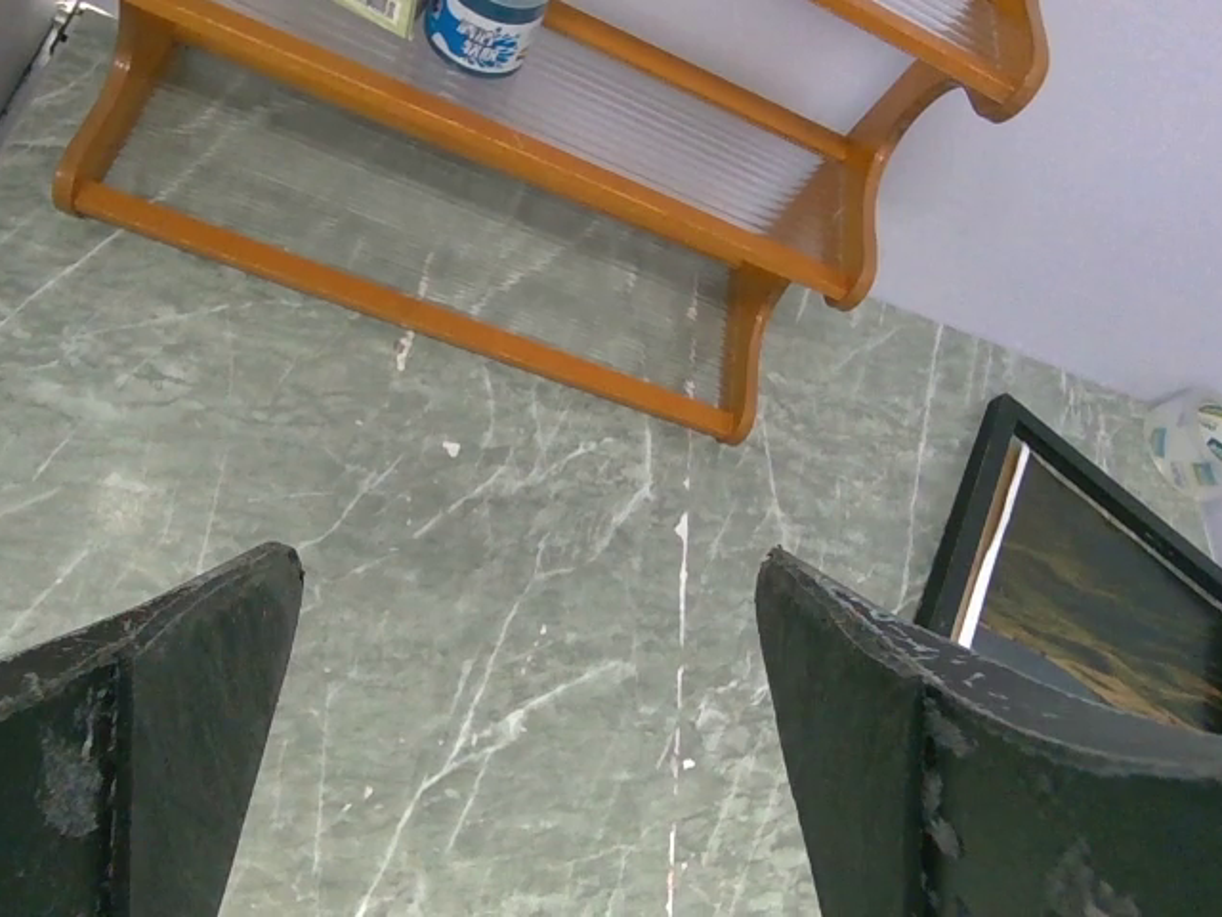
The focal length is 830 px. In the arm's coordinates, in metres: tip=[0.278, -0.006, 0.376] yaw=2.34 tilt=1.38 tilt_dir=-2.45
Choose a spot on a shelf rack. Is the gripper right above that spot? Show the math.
Shelf rack: pixel (611, 125)
Going straight down, the gripper lands at: (298, 775)
Offset right in the image ≈ 0.116 m
Offset up in the image ≈ 0.377 m
Image right, in the arm's axes = (cos(yaw), sin(yaw)) = (cos(2.34), sin(2.34)) = (-0.696, 0.718)
Image up, in the arm's axes = (-sin(yaw), cos(yaw)) = (-0.718, -0.696)
Move = offset right * image right + offset up * image up = 0.116 * (-0.696, 0.718) + 0.377 * (-0.718, -0.696) = (-0.351, -0.179) m
New position = tip + move = (0.278, -0.006) + (-0.351, -0.179) = (-0.073, -0.185) m
Distance to move = sqrt((-0.351)^2 + (-0.179)^2) = 0.394 m
Lined up (within 0.02 m)? 0.394 >= 0.02, so no
